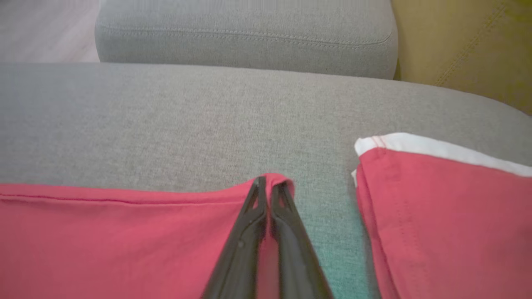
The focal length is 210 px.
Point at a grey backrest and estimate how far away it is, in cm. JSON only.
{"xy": [249, 37], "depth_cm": 30.7}
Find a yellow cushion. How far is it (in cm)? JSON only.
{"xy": [469, 42], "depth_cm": 26.0}
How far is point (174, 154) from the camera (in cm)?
15.4
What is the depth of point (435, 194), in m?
0.11
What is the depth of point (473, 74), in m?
0.28
